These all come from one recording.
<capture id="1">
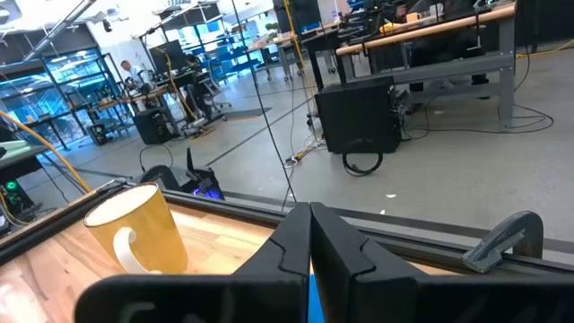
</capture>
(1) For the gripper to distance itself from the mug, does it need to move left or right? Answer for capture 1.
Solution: right
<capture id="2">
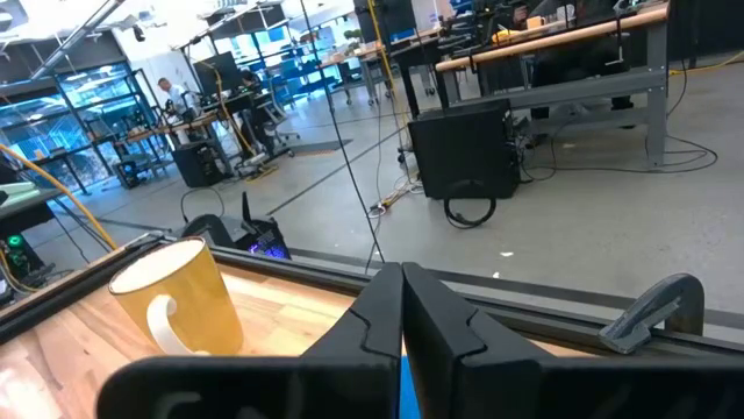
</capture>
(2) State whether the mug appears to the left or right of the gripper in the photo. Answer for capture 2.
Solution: left
